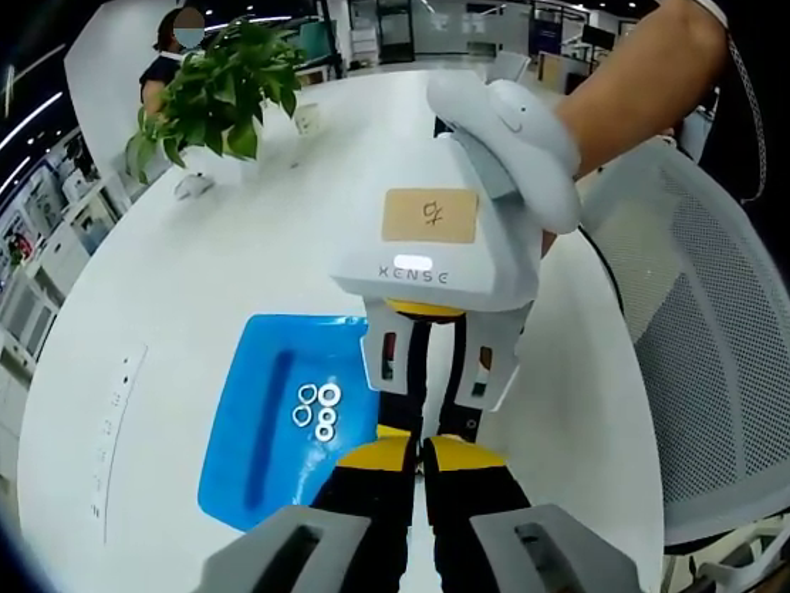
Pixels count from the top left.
(1) What does the tan sticker measure lengthwise?
(a) 5.2 centimetres
(b) 7.5 centimetres
(c) 2.5 centimetres
(d) 3.6 centimetres
Solution: c
(2) I want the one farther from the camera, the tan sticker or the blue container.
(a) the blue container
(b) the tan sticker
Solution: a
